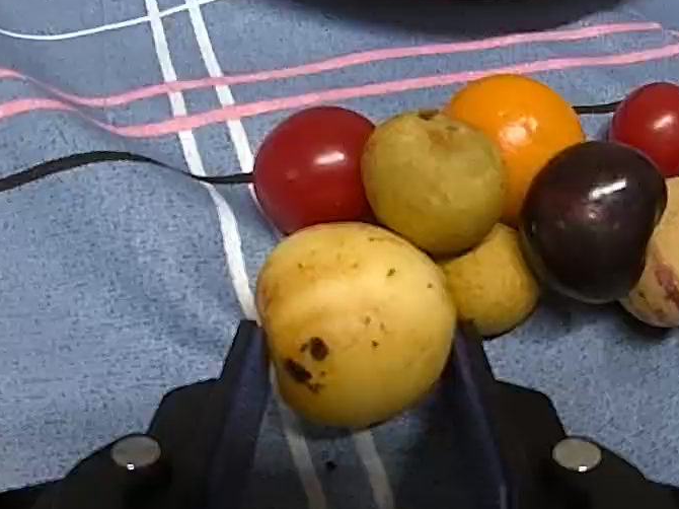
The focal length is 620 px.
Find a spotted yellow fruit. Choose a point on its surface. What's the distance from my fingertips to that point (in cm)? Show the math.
Where the fingertips would meet: at (352, 339), depth ≈ 13.1 cm
Spotted yellow fruit: at (355, 323), depth ≈ 10.1 cm
Ahead = object depth - fingertip depth = 10.1 - 13.1 = -3.0 cm
Right of the fingertips ≈ 0.1 cm
Down from the fingertips ≈ -1.1 cm
Total distance = √(ahead² + right² + down²) = √((-3.0)² + 0.1² + (-1.1)²) = 3.2 cm
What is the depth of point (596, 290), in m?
0.112
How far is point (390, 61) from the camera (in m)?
0.184
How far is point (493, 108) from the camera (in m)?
0.133
